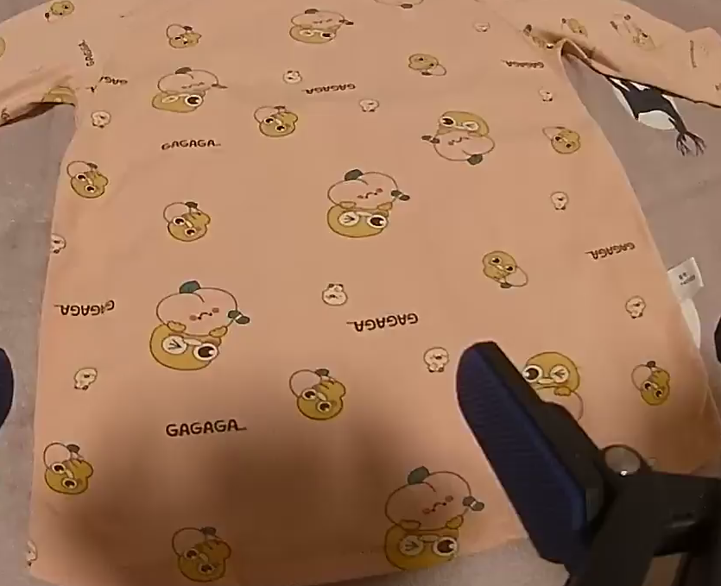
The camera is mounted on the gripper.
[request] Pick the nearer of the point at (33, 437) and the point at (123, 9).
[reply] The point at (33, 437)
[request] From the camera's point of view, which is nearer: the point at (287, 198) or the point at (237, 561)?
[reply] The point at (237, 561)
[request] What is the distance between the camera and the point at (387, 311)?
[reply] Approximately 260 mm
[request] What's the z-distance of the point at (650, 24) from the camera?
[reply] Approximately 407 mm
